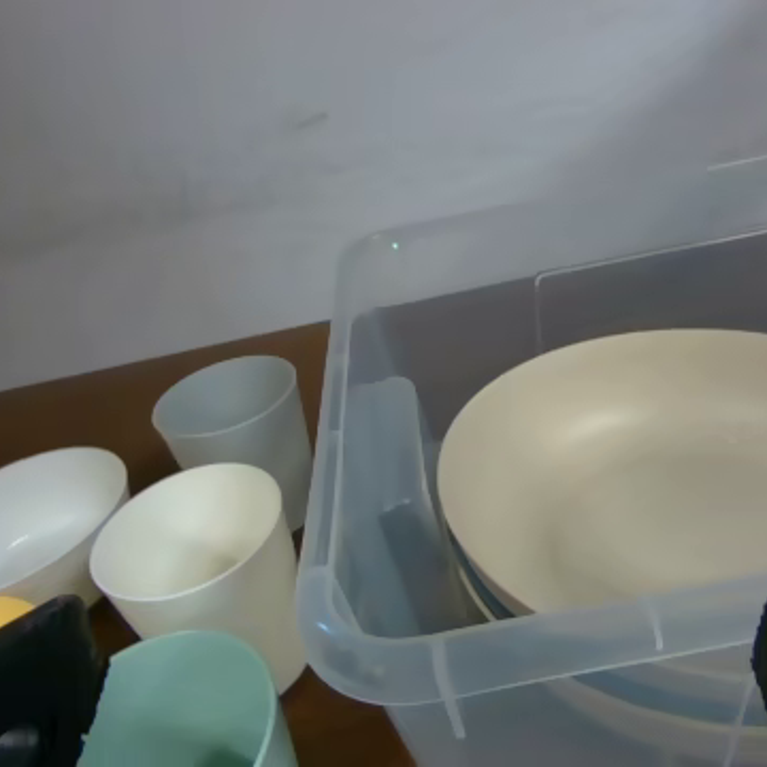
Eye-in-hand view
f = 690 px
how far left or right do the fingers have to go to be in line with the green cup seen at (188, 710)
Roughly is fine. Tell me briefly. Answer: That's 8 centimetres to the left.
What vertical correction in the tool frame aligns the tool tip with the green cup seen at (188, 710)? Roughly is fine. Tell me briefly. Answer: It's 13 centimetres down.
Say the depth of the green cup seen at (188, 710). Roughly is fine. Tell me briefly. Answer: I'd say 23 centimetres.
